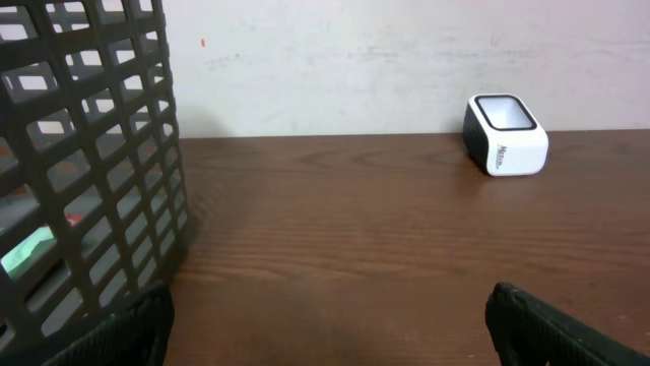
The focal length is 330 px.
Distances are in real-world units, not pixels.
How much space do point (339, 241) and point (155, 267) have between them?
183 millimetres

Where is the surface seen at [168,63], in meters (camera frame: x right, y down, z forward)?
(-0.130, -0.098, 0.268)

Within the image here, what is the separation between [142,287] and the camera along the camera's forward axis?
0.884 feet

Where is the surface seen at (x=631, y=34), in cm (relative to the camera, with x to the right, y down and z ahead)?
(50.3, -24.7, 54.1)

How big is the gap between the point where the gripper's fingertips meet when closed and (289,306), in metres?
0.22

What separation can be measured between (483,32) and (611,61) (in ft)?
0.79

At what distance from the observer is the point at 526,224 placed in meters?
0.39

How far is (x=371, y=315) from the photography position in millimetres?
286

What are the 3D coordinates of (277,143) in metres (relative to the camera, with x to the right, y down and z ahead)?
(-0.089, -0.071, 0.593)

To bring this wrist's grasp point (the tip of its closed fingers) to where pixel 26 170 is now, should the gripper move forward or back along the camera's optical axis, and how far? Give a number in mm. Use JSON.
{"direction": "forward", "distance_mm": 55}

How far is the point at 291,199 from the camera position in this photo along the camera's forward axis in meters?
0.44

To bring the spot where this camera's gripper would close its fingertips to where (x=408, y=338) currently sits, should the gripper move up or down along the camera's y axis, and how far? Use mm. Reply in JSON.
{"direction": "down", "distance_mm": 92}

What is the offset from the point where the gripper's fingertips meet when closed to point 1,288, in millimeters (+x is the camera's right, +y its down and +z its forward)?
(-142, 12, 49)

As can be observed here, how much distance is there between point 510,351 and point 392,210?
13.09 inches

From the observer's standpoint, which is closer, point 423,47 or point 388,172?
point 388,172

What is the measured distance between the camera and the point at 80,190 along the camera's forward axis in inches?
7.27

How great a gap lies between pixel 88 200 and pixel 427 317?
27.0 cm

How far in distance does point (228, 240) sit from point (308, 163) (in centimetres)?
19.8

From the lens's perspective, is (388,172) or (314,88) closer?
(388,172)

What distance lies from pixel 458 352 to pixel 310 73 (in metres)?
0.46

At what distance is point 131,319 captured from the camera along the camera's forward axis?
0.08 m

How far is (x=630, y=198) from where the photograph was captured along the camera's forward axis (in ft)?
1.40

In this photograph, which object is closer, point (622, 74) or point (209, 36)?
point (209, 36)

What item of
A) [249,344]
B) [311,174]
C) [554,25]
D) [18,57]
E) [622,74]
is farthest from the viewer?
[622,74]

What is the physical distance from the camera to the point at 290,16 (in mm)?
514

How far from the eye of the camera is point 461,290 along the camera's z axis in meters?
0.31

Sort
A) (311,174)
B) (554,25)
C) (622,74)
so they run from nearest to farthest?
(311,174), (554,25), (622,74)
